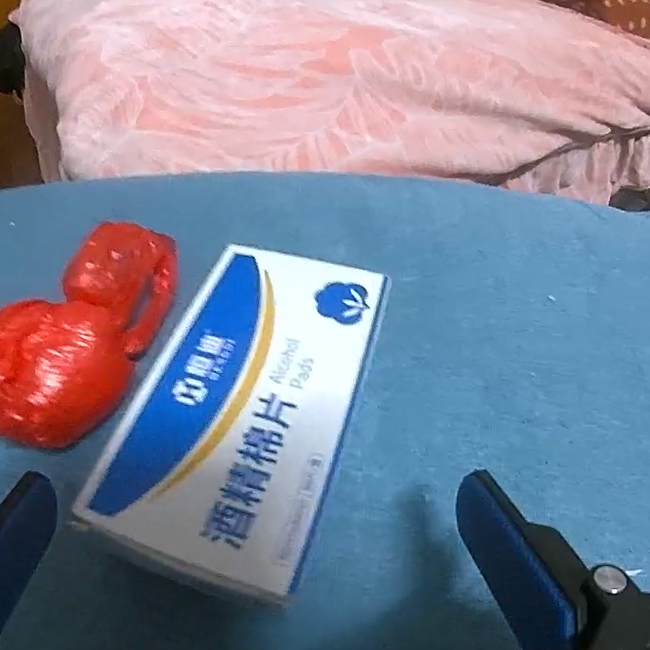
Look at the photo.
Which horizontal direction in the frame leads the blue cloth at (552, 348) to the white-and-blue box at (213, 473)?
a: left
b: right
-> a
Horizontally in the photo, is the path from the pink cover at (394, 57) to the white-and-blue box at (213, 473) to the right or to the left?
a: right
b: left
-> b
Hey, quick question: would the white-and-blue box at (213, 473) be too wide for the gripper if the fingers open to 10cm?
a: No
b: Yes
-> a
Seen from the camera, does the white-and-blue box at (213, 473) have to move closer or farther to get over to the pink cover at (394, 57)?
a: farther
b: closer
-> a
i need to know: does the blue cloth at (552, 348) go farther from the camera or closer to the camera when it's moved to the white-and-blue box at (213, 473)?
a: closer
b: farther
-> a
To bring the pink cover at (394, 57) over to the white-and-blue box at (213, 473), does the robot need to move it down or up in the image?
a: down
b: up
-> a
For moving the pink cover at (394, 57) to the blue cloth at (552, 348), state the direction in the image: up or down.
a: down
b: up
-> a
